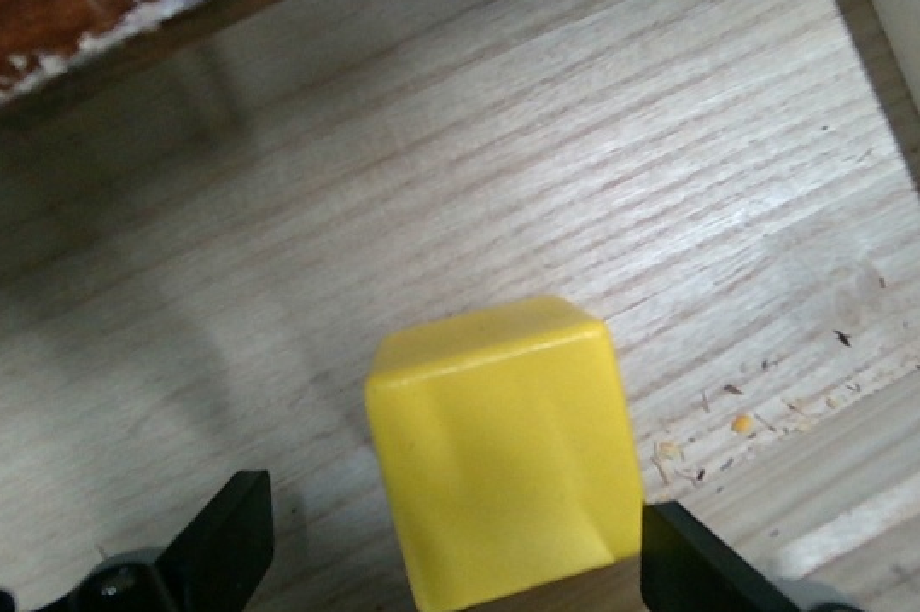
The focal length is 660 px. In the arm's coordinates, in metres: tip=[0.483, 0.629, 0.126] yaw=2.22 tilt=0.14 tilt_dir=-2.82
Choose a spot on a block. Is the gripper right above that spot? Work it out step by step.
Block: pixel (497, 461)
Where the gripper would land: (471, 491)
Offset right in the picture ~ 0.006 m
Offset up in the picture ~ 0.018 m
Picture right, in the arm's axes = (cos(yaw), sin(yaw)) = (cos(2.22), sin(2.22)) = (-0.605, 0.797)
Picture up, in the arm's axes = (-sin(yaw), cos(yaw)) = (-0.797, -0.605)
Move = offset right * picture right + offset up * picture up = 0.006 * (-0.605, 0.797) + 0.018 * (-0.797, -0.605) = (-0.018, -0.006) m
New position = tip + move = (0.483, 0.629) + (-0.018, -0.006) = (0.465, 0.623) m
Distance to move = sqrt((-0.018)**2 + (-0.006)**2) = 0.019 m
Lined up (within 0.02 m)? 0.019 < 0.02, so yes
